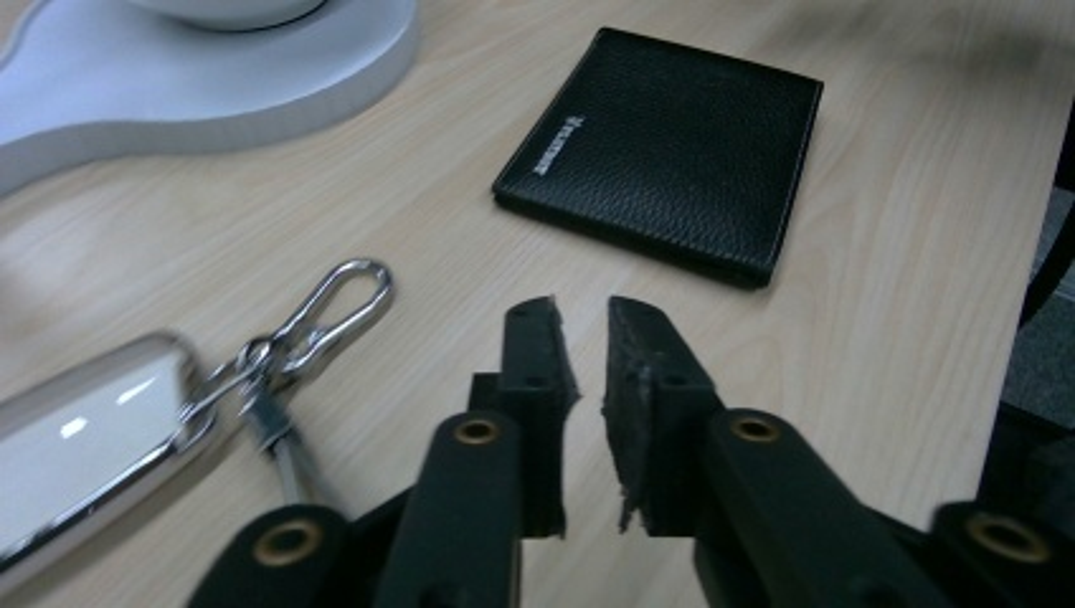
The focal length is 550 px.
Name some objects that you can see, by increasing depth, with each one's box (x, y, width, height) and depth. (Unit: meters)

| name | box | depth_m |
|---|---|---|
| silver metal keychain | [0, 258, 393, 337] | 0.129 |
| black leather wallet | [492, 28, 329, 261] | 0.205 |
| white tray | [0, 0, 418, 195] | 0.215 |

